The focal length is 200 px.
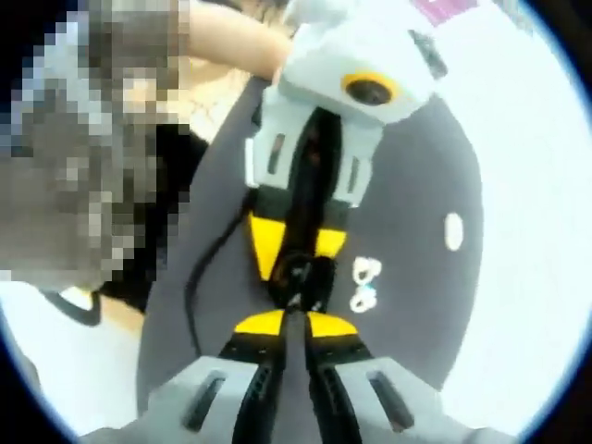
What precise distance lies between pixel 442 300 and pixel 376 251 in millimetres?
209

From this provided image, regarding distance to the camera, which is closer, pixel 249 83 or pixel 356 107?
pixel 356 107

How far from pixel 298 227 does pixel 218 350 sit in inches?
4.92

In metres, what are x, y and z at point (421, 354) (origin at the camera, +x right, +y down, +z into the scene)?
(0.214, 0.226, 0.229)

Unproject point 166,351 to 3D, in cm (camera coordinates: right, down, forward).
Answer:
(-11.1, 10.9, 11.3)

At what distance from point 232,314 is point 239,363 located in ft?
0.30

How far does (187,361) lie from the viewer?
0.12 metres

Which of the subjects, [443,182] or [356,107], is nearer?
[356,107]

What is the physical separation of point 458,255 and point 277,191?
1.265ft

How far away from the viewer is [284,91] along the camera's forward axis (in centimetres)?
9.6

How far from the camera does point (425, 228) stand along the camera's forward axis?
0.793ft

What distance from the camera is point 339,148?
125 millimetres

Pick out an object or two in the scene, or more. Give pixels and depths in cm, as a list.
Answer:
- black case [301,276]: 11.8 cm

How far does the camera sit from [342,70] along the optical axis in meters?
0.06

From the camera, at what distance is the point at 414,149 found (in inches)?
10.02

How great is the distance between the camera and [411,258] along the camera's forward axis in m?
0.22

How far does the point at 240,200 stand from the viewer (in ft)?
0.50
